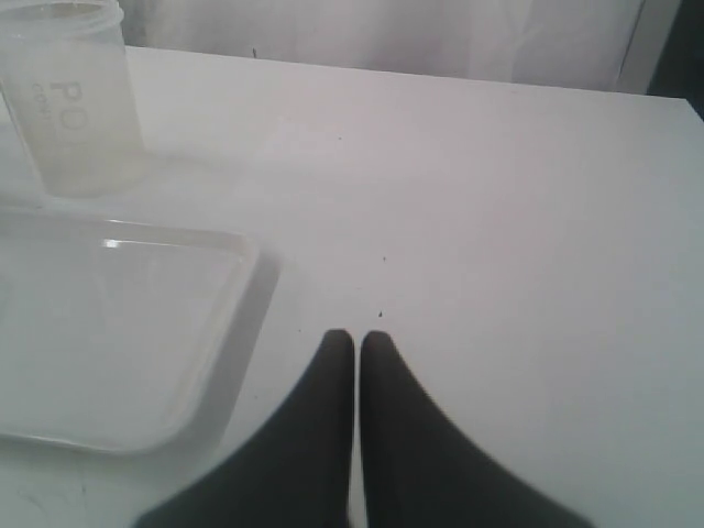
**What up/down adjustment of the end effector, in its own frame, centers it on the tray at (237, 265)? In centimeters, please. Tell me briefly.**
It's 7.9 cm down.

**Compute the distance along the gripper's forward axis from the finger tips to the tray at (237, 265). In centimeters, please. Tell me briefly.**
That'd be 25.7 cm.

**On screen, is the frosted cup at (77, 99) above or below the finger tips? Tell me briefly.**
In the image, the frosted cup at (77, 99) is above the finger tips.

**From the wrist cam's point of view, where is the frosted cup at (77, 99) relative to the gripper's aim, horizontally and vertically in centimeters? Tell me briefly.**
I'd say 20.3 cm left and 2.8 cm up.

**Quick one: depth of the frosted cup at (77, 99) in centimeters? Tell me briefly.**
Its depth is about 41.0 cm.

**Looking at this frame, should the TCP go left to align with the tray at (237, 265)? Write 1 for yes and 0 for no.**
1

